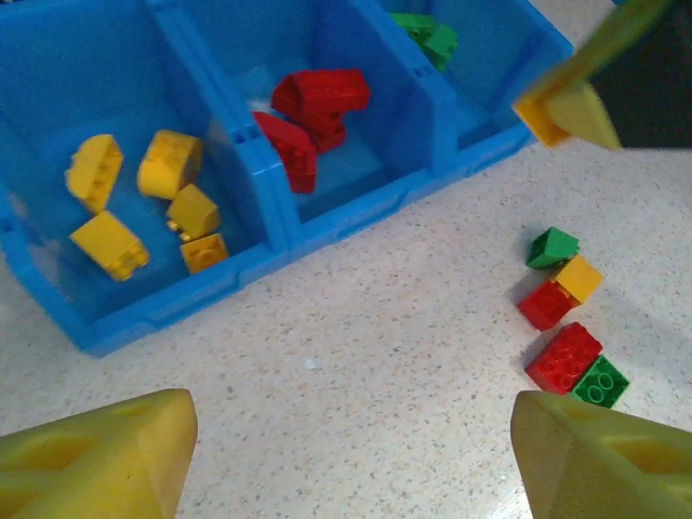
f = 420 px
1. If y increases upward from the bottom of the image, is the y of the red two-by-two brick at (573, 350) minus the y of the yellow lego at (104, 238) negative or positive?
Negative
2. Moving the center of a region of interest from the yellow lego at (104, 238) over to the red two-by-two brick at (573, 350), is the horizontal move to the right or left?
Right
3. If you crop this photo a little at a time from the bottom edge, which of the yellow lego at (104, 238) or the green lego at (603, 384) gets cut off first?
The green lego
4. A lid slides in horizontally and hides the yellow lego at (104, 238) only after hiding the red two-by-two brick at (573, 350). From which side of the image does it enter: right or left?
Right
5. If this photo were flipped top-to-bottom, on which side of centre would the green lego at (603, 384) be: left or right?
Right
